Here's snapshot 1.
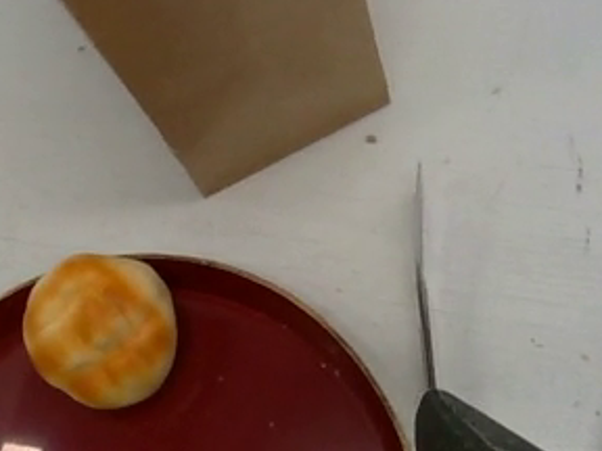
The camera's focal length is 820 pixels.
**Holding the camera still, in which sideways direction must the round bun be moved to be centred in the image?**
right

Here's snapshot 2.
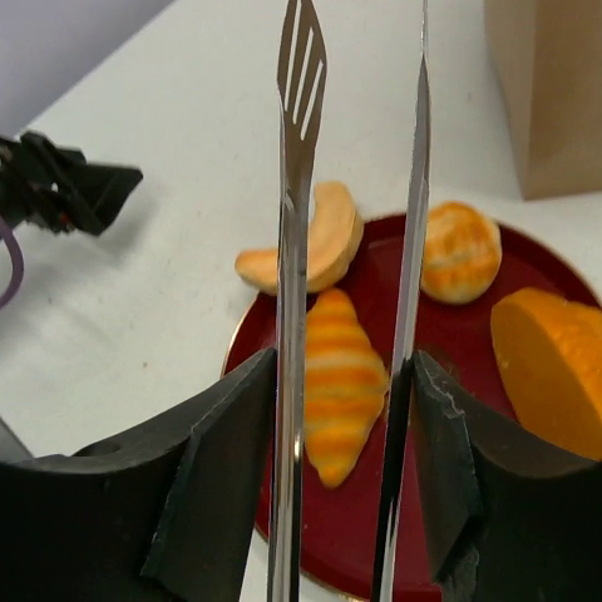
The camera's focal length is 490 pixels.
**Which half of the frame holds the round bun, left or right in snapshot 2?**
right

